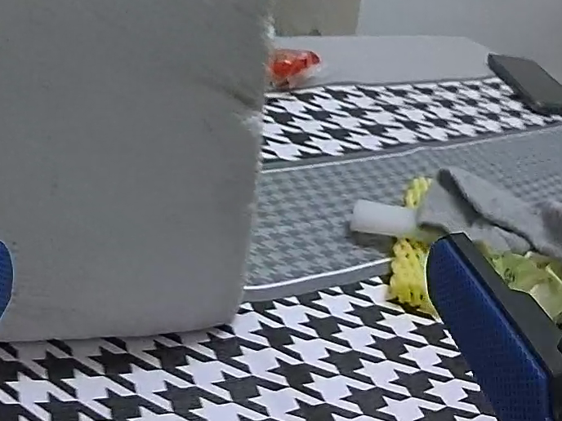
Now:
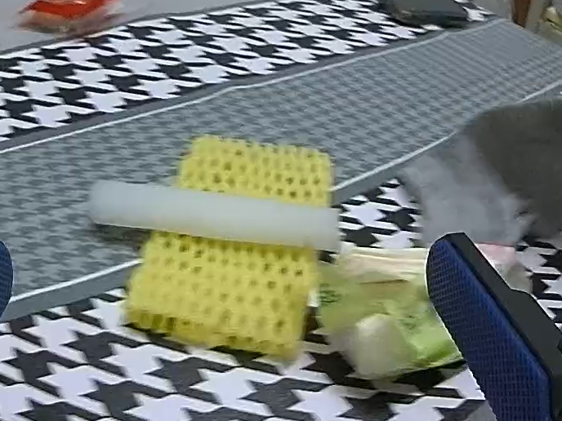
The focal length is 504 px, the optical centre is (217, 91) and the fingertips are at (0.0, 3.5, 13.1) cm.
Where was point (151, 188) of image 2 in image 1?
[393, 210]
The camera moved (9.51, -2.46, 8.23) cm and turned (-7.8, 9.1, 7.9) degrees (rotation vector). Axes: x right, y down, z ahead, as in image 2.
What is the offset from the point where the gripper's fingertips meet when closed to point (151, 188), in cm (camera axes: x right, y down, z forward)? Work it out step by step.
In image 1: (393, 210)
Lens distortion: too large to triangulate
Estimated depth ≈ 21.2 cm
Right of the camera = (x − centre x) × depth ÷ focal length = (151 − 217) × 21.2 ÷ 504 = -2.8 cm
Down from the camera = (y − centre y) × depth ÷ focal length = (188 − 91) × 21.2 ÷ 504 = 4.1 cm
From the fingertips = (right, down, depth) − fingertips = (-2.8, 4.1, 21.2) − (0.0, 3.5, 13.1) = (-2.8, 0.6, 8.1) cm
Between the fingers? no
